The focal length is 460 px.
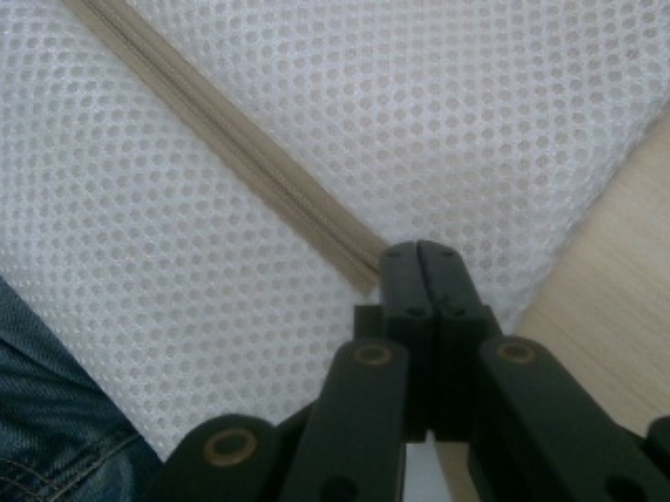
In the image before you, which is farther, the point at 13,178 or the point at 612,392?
the point at 13,178

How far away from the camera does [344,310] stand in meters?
0.09

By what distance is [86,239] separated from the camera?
109mm

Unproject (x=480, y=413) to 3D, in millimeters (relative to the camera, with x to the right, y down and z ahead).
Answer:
(22, 24, 65)

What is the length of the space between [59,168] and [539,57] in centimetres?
11.7

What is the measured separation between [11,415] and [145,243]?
0.534 feet

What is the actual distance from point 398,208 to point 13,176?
0.10 m

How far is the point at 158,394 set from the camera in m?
0.10

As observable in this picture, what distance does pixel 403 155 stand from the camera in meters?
0.09

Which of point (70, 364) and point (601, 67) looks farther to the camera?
point (70, 364)

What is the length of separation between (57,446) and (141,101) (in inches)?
6.76

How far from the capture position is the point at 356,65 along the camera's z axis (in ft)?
0.32

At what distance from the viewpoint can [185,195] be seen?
0.338 ft

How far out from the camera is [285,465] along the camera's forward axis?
56mm

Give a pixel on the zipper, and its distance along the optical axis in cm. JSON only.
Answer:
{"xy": [246, 157], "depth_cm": 10.1}

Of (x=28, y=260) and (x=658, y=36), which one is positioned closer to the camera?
(x=658, y=36)

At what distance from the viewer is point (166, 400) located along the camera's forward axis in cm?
10.2

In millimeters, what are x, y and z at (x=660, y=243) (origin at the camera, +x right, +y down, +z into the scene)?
(73, -2, 96)

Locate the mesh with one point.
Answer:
(476, 95)
